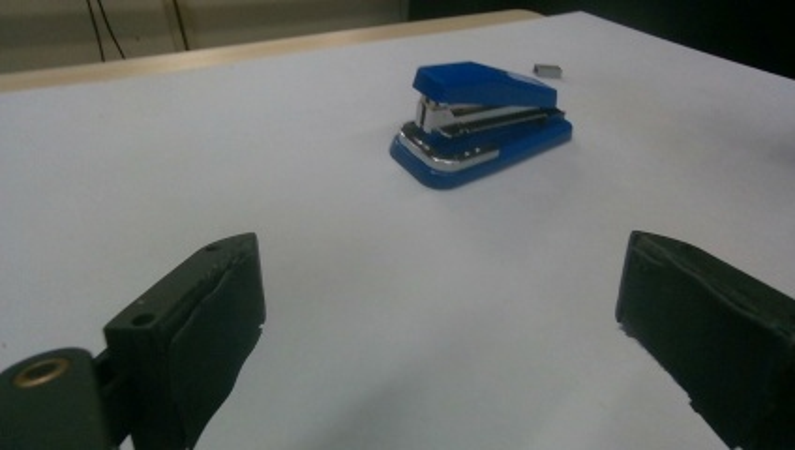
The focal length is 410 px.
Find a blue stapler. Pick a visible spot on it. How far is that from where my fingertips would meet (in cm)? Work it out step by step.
Where the fingertips would meet: pixel (434, 248), depth ≈ 11.2 cm
Blue stapler: pixel (490, 119), depth ≈ 25.5 cm
Ahead = object depth - fingertip depth = 25.5 - 11.2 = 14.3 cm
Right of the fingertips ≈ 4.9 cm
Down from the fingertips ≈ -7.3 cm
Straight-line distance = √(ahead² + right² + down²) = √(14.3² + 4.9² + (-7.3)²) = 16.8 cm
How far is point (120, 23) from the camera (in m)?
1.144
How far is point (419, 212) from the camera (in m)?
0.221
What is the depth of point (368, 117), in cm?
29.6
